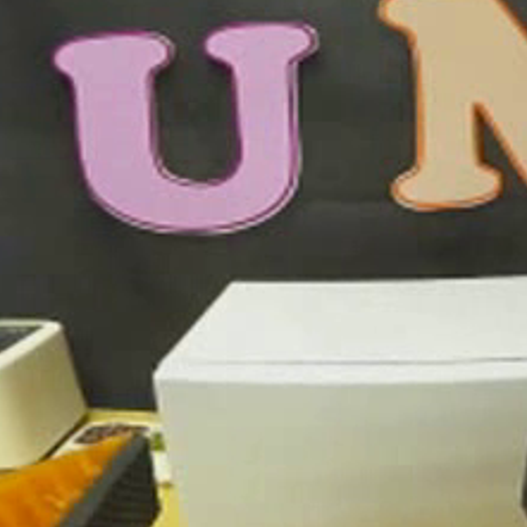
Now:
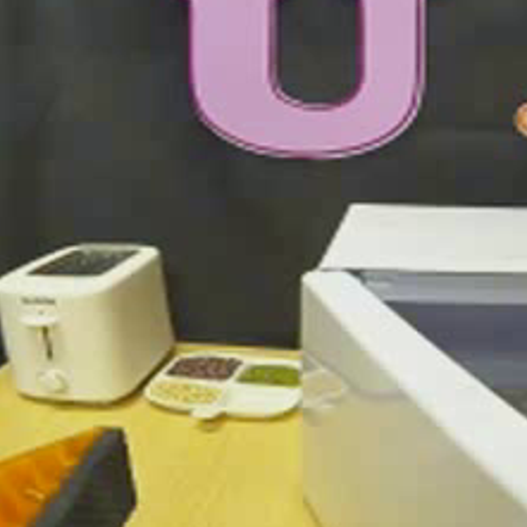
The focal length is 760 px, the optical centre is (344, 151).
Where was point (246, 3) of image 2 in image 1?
[126, 83]
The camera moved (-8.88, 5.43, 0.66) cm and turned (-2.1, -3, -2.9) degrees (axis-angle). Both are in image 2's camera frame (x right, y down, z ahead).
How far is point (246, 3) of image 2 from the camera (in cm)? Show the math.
Match in image 1: (126, 83)
Lens distortion: too large to triangulate
Depth ≈ 82.5 cm
